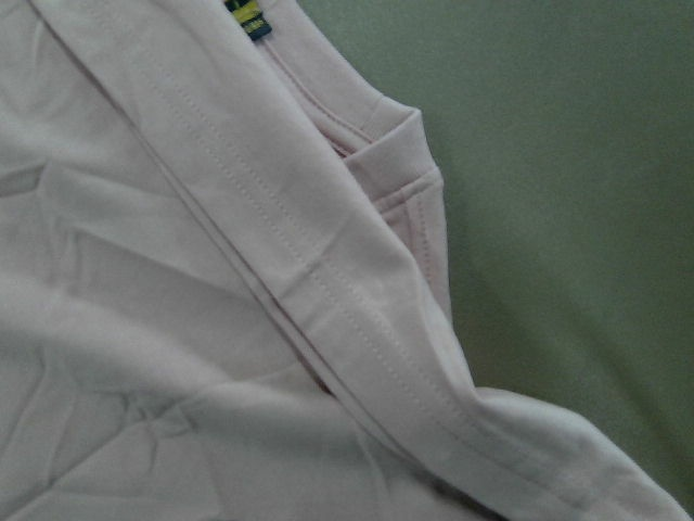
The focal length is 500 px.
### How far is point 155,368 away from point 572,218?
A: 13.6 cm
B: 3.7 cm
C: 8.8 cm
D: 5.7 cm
A: 13.6 cm

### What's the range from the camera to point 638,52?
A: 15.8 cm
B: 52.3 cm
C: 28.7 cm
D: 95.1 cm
A: 15.8 cm

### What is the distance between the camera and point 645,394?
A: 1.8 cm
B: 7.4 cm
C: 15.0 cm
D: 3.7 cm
C: 15.0 cm

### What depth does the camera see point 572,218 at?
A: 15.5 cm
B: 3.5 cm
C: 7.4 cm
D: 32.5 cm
A: 15.5 cm

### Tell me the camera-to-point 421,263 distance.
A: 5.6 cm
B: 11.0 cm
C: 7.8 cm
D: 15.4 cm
D: 15.4 cm

